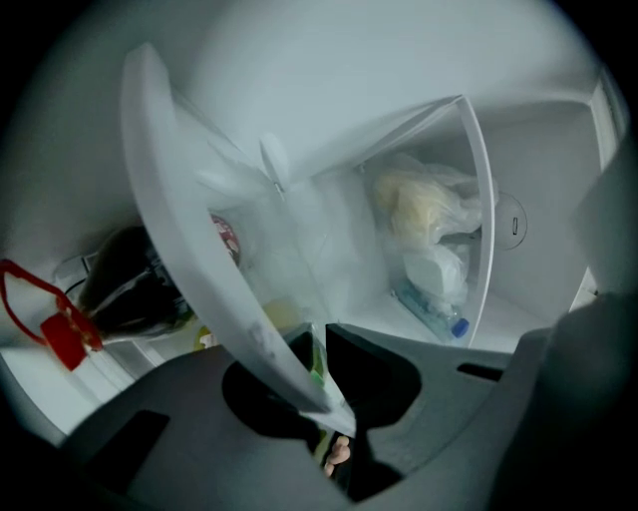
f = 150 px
the surface at (332,116) camera depth - 0.098 m
depth at the surface at (306,155) - 0.166 m
camera range to the surface at (401,302) - 0.393 m
lens-to-surface at (359,168) distance - 0.317 m
Euclidean distance the surface at (359,168) to the surface at (311,224) - 0.173 m
estimated depth of the surface at (311,224) - 0.348 m
